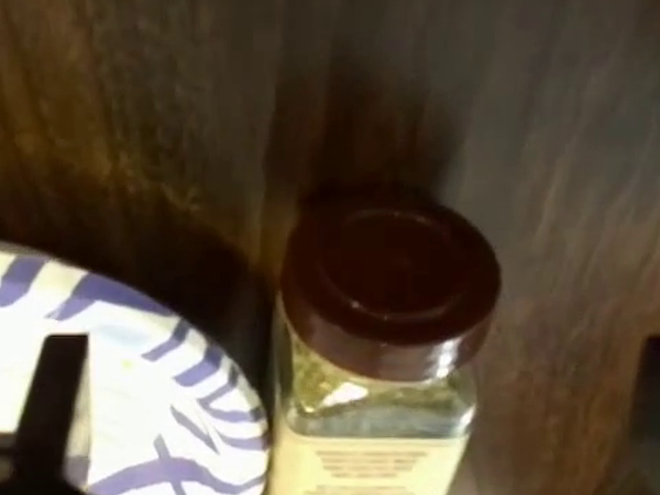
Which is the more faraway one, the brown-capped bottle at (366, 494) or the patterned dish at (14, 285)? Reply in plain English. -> Of the brown-capped bottle at (366, 494) and the patterned dish at (14, 285), the camera is farther from the brown-capped bottle.
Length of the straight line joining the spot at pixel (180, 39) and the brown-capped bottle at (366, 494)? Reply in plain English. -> The segment joining the spot at pixel (180, 39) and the brown-capped bottle at (366, 494) has a length of 114 mm.
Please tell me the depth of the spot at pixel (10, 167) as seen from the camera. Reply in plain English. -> In camera coordinates, the spot at pixel (10, 167) has a depth of 211 mm.
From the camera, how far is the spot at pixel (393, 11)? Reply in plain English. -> In this image, the depth of the spot at pixel (393, 11) is roughly 196 mm.
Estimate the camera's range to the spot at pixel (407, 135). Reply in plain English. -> The distance between the camera and the spot at pixel (407, 135) comes out to 218 mm.
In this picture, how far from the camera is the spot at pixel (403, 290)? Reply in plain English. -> The spot at pixel (403, 290) sits 206 mm from the camera.
